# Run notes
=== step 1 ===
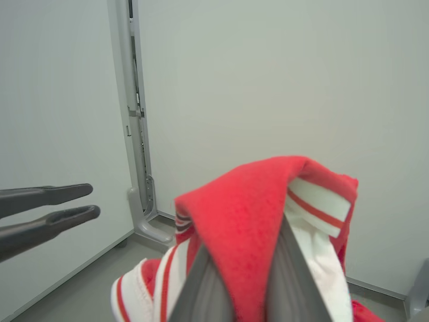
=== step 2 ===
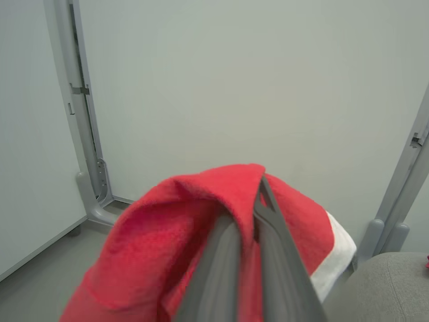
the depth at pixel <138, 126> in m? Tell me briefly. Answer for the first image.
Around 0.887 m.
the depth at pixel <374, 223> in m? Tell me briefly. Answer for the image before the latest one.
It's roughly 0.548 m from the lens.
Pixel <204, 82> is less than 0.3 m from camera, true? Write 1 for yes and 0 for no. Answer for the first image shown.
0
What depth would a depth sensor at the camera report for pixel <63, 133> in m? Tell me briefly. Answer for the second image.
It's 0.727 m away.
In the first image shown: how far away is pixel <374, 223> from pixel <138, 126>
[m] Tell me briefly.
Estimated: 0.866 m.
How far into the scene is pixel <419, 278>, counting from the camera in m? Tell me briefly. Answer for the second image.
It's 0.280 m away.
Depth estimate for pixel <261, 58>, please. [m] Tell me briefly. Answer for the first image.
Approximately 0.591 m.
